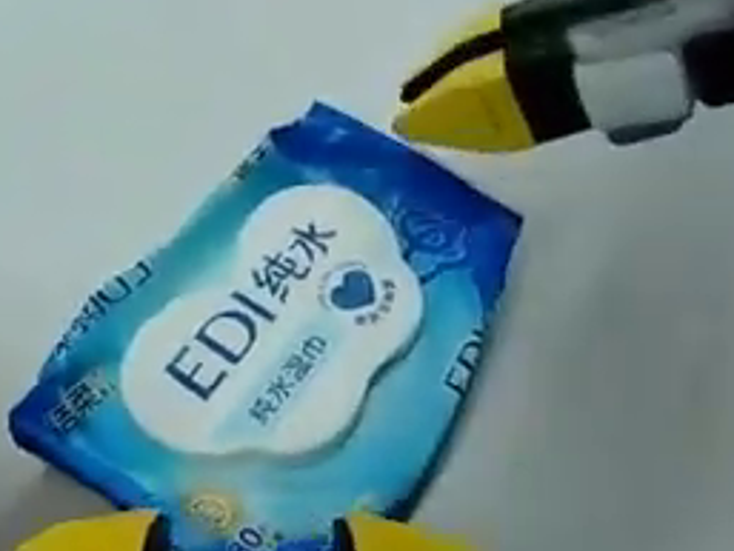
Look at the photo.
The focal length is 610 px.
Find the depth of the surface at (332,441). Use a full sentence.
The surface at (332,441) sits 0.173 m from the camera.
Tell me which of the surface at (184,475) and the surface at (12,169) is more distant from the lens. Use a full sentence.
Between the surface at (184,475) and the surface at (12,169), the object deeper in the scene is the surface at (12,169).
I need to know: is the surface at (575,264) over 0.1 m from the camera? True or false?
True
The surface at (221,269) closer than the surface at (661,229)? True or false?
True
Could you estimate how far the surface at (515,81) is from the camera? Use a full sentence.
The surface at (515,81) appears at a camera distance of 0.170 m.
What is the true 3D distance from the surface at (184,475) to the surface at (332,441)? Reply in plain English.
Straight-line distance, the surface at (184,475) to the surface at (332,441): 0.044 m.
Judging from the image, how far is the surface at (661,229) from the surface at (12,169)? Use a full sentence.
Measured point to point, the surface at (661,229) and the surface at (12,169) are 0.331 m apart.
